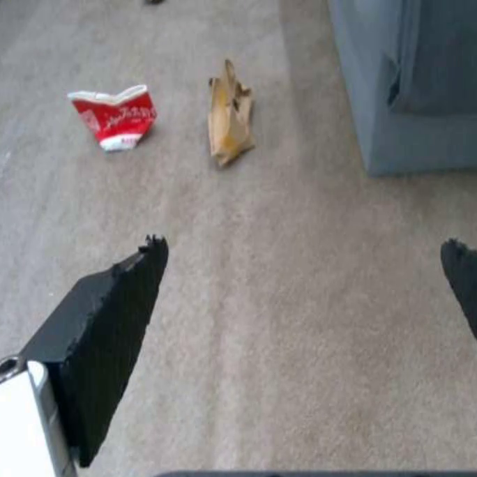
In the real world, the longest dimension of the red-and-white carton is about 151 mm.
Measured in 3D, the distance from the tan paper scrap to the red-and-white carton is 242 mm.
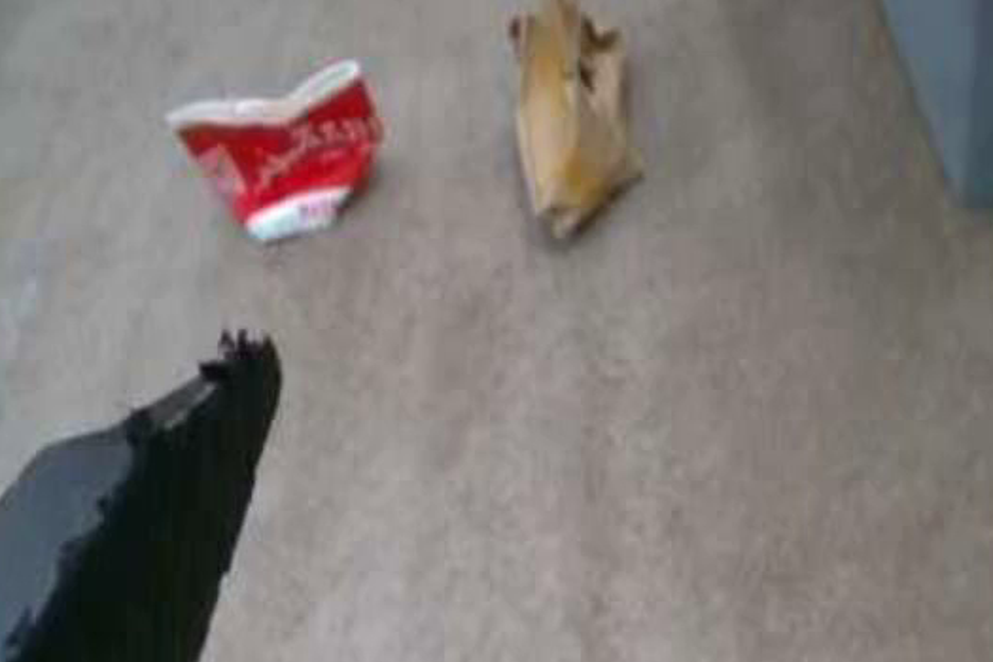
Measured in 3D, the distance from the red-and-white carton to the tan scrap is 231 mm.
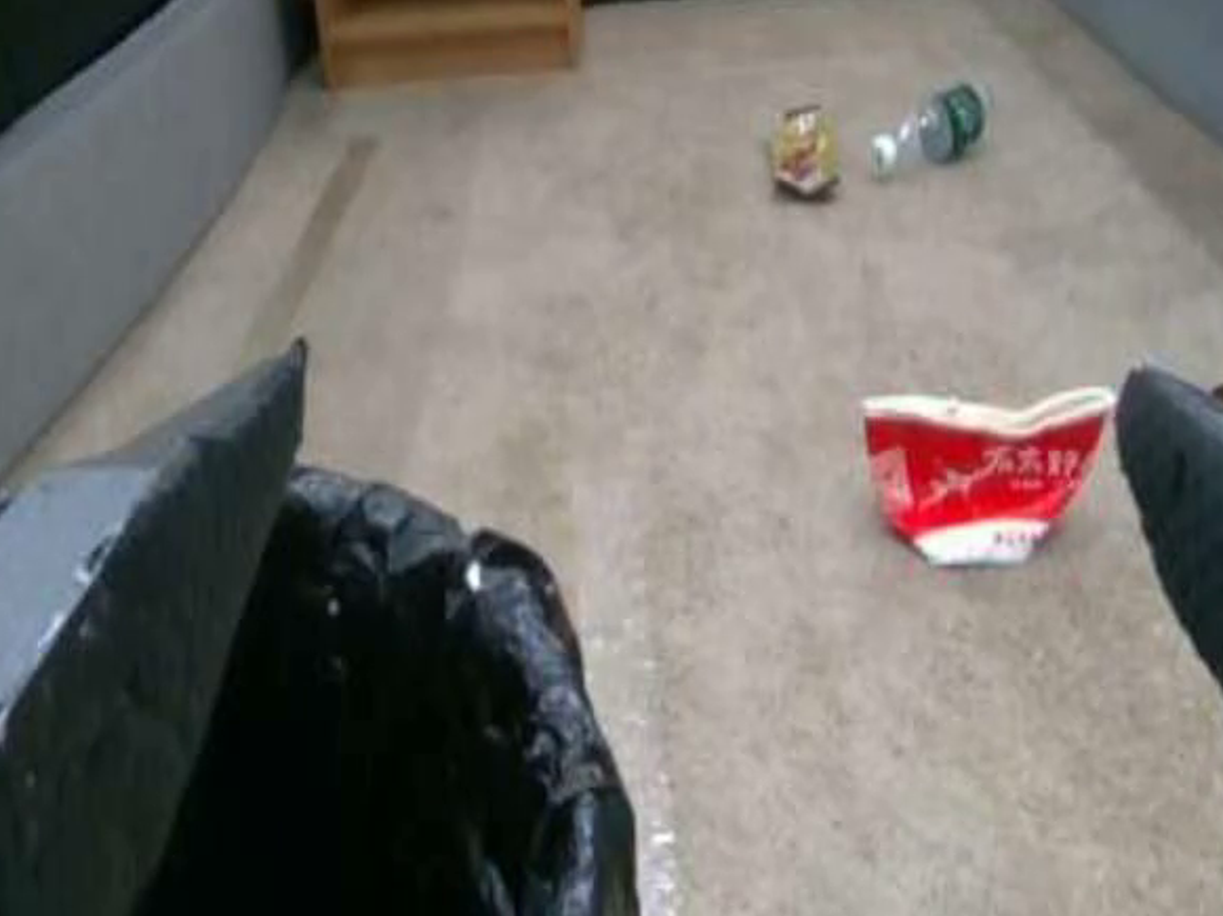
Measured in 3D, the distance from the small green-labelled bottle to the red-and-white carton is 598 mm.
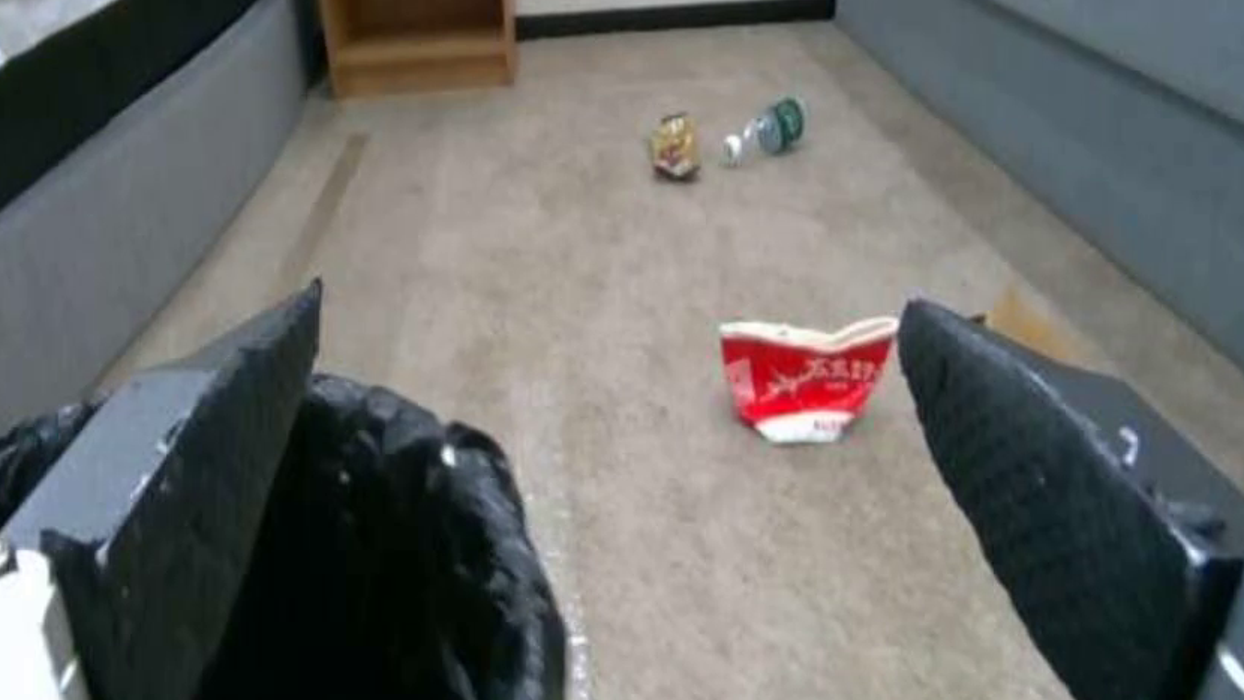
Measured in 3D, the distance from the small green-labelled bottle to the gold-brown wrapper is 162 mm.
